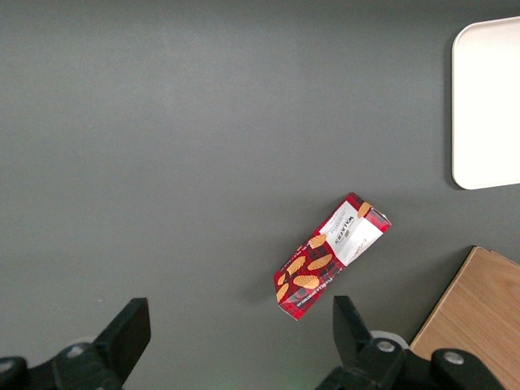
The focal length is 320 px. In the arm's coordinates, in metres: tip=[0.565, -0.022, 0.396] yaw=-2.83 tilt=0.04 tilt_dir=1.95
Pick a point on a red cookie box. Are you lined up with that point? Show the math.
Red cookie box: at (353, 227)
Going straight down, the gripper lands at: (253, 183)
Offset right in the picture ≈ 0.151 m
Offset up in the picture ≈ -0.056 m
Picture right, in the arm's axes = (cos(yaw), sin(yaw)) = (cos(-2.83), sin(-2.83)) = (-0.952, -0.307)
Picture up, in the arm's axes = (-sin(yaw), cos(yaw)) = (0.307, -0.952)
Move = offset right × picture right + offset up × picture up = 0.151 × (-0.952, -0.307) + (-0.056) × (0.307, -0.952) = (-0.161, 0.007) m
New position = tip + move = (0.565, -0.022) + (-0.161, 0.007) = (0.404, -0.015) m
Distance to move = √((-0.161)² + 0.007²) = 0.161 m
Lined up (within 0.02 m)? 0.161 ≥ 0.02, so no
